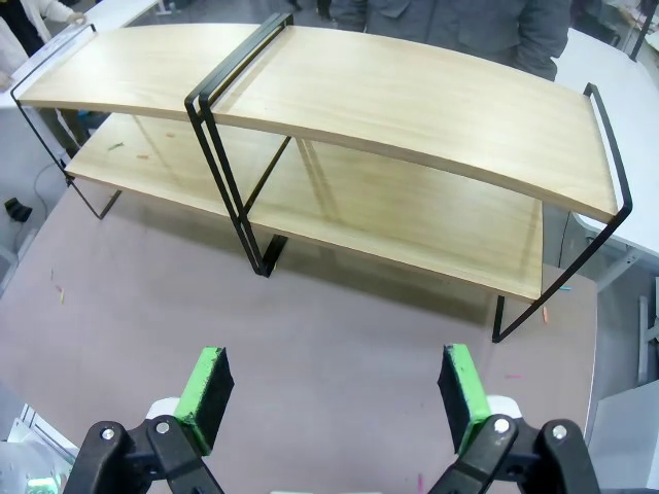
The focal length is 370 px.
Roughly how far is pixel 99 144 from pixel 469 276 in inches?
26.28

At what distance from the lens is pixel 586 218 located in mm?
653

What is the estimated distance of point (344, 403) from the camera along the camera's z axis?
0.515 meters

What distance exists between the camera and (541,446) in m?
0.085

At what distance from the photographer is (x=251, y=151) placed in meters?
0.556

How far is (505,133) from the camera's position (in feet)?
1.020

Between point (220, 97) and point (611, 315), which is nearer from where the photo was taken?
point (220, 97)

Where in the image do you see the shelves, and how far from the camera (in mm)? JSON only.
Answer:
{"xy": [411, 103], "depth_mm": 330}

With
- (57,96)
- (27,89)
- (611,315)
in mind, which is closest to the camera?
(57,96)

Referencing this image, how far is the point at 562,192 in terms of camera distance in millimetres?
276

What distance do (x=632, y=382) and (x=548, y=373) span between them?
1041 mm

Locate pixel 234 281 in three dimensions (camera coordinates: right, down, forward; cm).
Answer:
(-16.3, 4.6, 62.0)

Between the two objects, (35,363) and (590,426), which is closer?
(35,363)

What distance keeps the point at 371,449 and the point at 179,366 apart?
0.323 metres

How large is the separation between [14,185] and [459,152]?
8.393 ft

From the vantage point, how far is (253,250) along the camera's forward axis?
548mm

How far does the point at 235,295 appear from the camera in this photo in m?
0.607

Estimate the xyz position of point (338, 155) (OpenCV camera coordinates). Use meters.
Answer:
(0.012, -0.146, 0.542)
